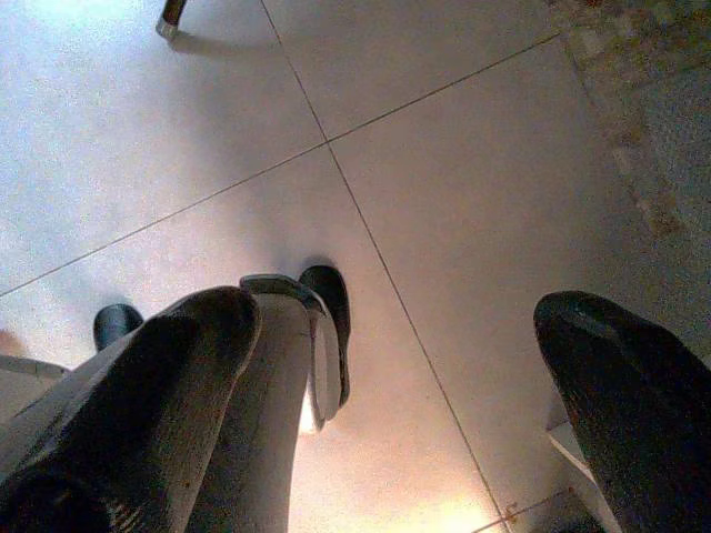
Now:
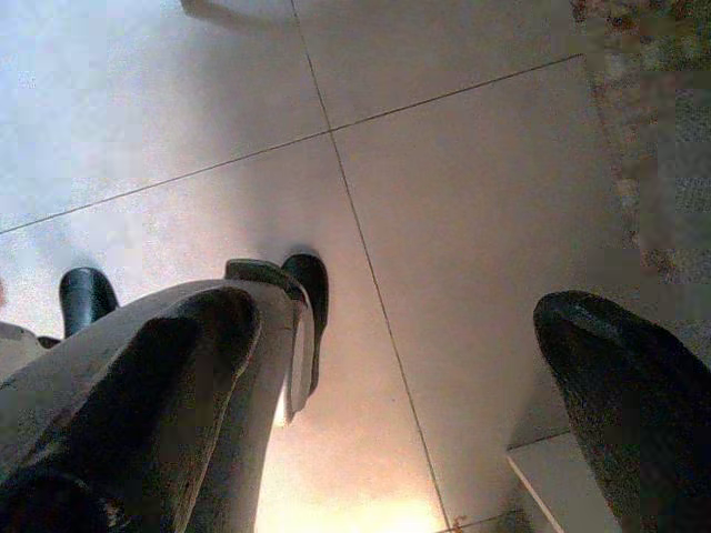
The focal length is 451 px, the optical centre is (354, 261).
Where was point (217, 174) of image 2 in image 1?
[223, 199]
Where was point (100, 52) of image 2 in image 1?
[94, 99]
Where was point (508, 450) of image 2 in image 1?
[548, 430]
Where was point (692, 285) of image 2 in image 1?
[701, 242]
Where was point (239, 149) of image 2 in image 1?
[241, 172]
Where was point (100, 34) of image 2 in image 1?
[92, 82]
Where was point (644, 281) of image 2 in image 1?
[654, 244]
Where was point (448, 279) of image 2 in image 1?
[462, 270]
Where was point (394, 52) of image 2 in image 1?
[378, 58]
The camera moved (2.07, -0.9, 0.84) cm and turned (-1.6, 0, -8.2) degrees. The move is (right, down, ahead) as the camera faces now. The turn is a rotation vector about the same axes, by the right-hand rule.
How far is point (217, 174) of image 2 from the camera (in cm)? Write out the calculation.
Same point in image 1: (223, 199)
Lens distortion: small
With the camera's turn undone = (223, 199) rotated by (1.6, 0, 8.2) degrees = (234, 168)
Shift in x = 234 - 217 = 17 px
Pixels from centre = 234 - 354 = -120 px
Depth = (focal length · move right - pixels from centre · move ahead) / shift = (451 · 2.07 - (-120) · 0.84) / 17 = (933.57 - (-100.8)) / 17 = 1034.37 / 17 = 60.8 cm
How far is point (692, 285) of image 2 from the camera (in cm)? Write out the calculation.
Same point in image 1: (701, 242)
Lens distortion: small
With the camera's turn undone = (701, 242) rotated by (1.6, 0, 8.2) degrees = (701, 279)
Shift in x = 701 - 692 = 9 px, too small to triangulate
Depth ≈ 64.1 cm
